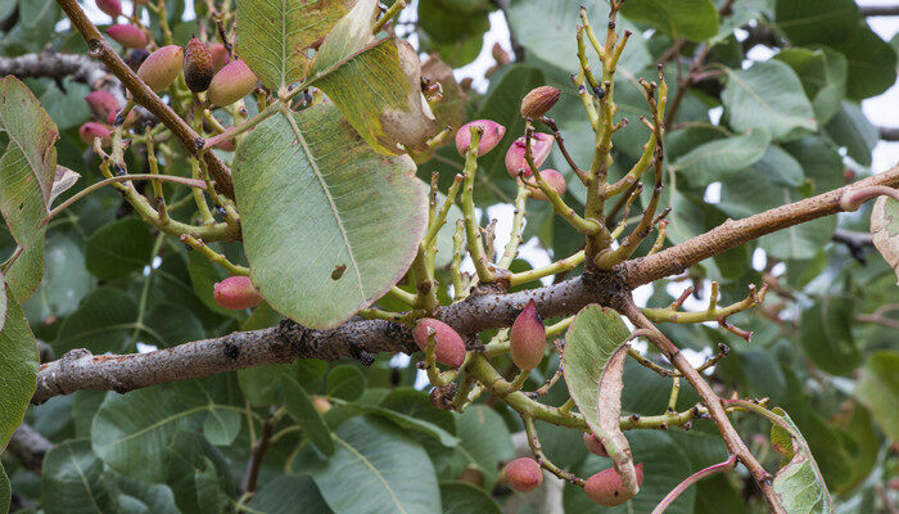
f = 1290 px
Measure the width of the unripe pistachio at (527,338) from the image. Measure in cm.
1.1

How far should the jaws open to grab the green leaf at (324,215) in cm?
5.2

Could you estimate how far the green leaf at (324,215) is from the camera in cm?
36.4

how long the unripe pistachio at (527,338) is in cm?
2.1

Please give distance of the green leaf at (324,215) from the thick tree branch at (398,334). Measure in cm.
6.3

